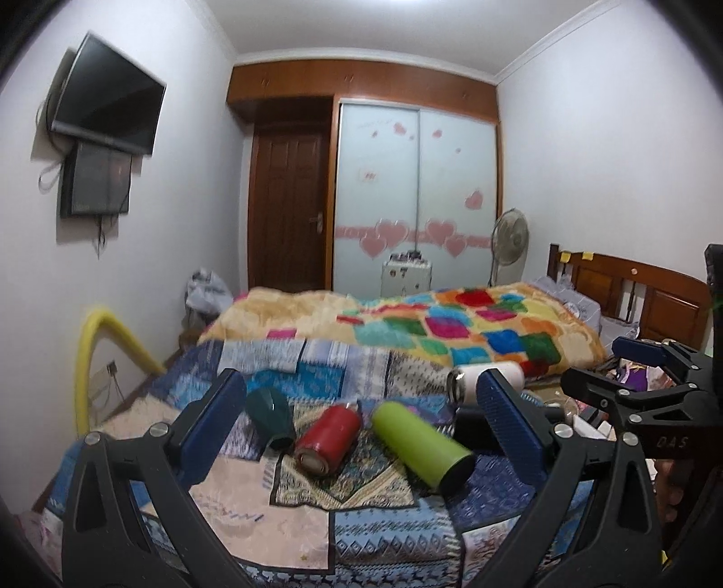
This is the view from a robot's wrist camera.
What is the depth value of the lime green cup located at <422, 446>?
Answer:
I'd say 30.5 centimeters.
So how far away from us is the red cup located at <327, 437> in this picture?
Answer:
Roughly 32.3 centimeters.
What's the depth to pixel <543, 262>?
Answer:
Roughly 173.3 centimeters.
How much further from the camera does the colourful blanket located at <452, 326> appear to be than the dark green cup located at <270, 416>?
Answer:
Close to 62.5 centimeters.
